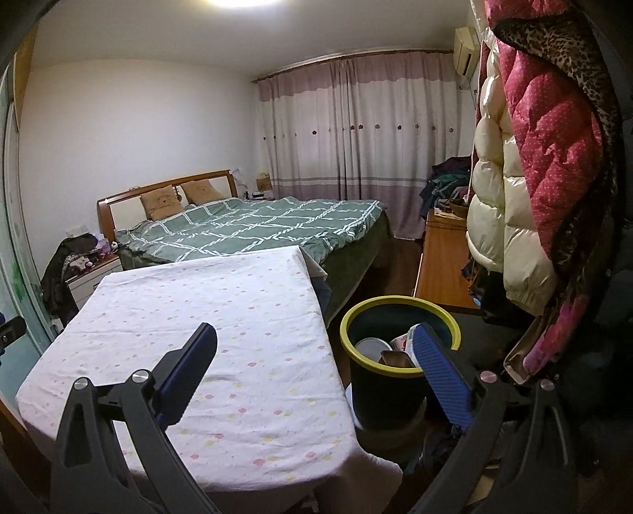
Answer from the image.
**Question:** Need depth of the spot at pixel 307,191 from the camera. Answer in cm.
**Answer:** 336.1 cm

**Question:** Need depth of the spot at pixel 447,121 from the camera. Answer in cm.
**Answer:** 226.2 cm

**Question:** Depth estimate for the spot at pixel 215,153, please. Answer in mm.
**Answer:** 2884 mm

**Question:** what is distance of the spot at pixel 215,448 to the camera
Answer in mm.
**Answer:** 178 mm

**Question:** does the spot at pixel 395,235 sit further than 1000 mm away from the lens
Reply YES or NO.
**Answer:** YES

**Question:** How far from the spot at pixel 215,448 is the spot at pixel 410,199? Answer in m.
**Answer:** 3.015 m

